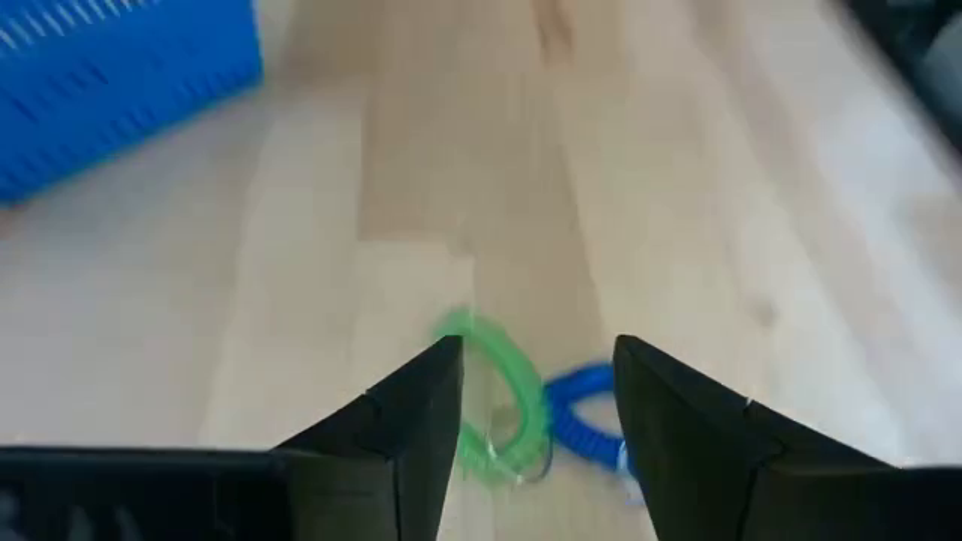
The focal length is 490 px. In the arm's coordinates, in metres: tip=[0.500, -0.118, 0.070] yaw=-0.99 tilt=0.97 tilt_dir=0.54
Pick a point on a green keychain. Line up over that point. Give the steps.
Green keychain: at (493, 397)
Where the gripper would land: (506, 445)
Gap right in the picture ≈ -0.005 m
Gap up in the picture ≈ 0.016 m
Picture right, in the arm's axes = (cos(yaw), sin(yaw)) = (cos(-0.99), sin(-0.99)) = (0.549, -0.836)
Picture up, in the arm's axes = (-sin(yaw), cos(yaw)) = (0.836, 0.549)
Move = gap right × picture right + gap up × picture up = -0.005 × (0.549, -0.836) + 0.016 × (0.836, 0.549) = (0.011, 0.013) m
New position = tip + move = (0.500, -0.118) + (0.011, 0.013) = (0.511, -0.105) m
Distance to move = √(0.011² + 0.013²) = 0.017 m
Lined up already (within 0.02 m)? 0.017 < 0.02, so yes
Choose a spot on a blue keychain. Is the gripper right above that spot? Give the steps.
Blue keychain: at (586, 423)
Where the gripper would land: (506, 445)
Gap right in the picture ≈ 0.027 m
Gap up in the picture ≈ 0.006 m
Picture right, in the arm's axes = (cos(yaw), sin(yaw)) = (cos(-0.99), sin(-0.99)) = (0.549, -0.836)
Picture up, in the arm's axes = (-sin(yaw), cos(yaw)) = (0.836, 0.549)
Move = gap right × picture right + gap up × picture up = 0.027 × (0.549, -0.836) + 0.006 × (0.836, 0.549) = (0.020, -0.019) m
New position = tip + move = (0.500, -0.118) + (0.020, -0.019) = (0.520, -0.137) m
Distance to move = √(0.020² + (-0.019)²) = 0.028 m
Lined up (within 0.02 m)? 0.028 ≥ 0.02, so no
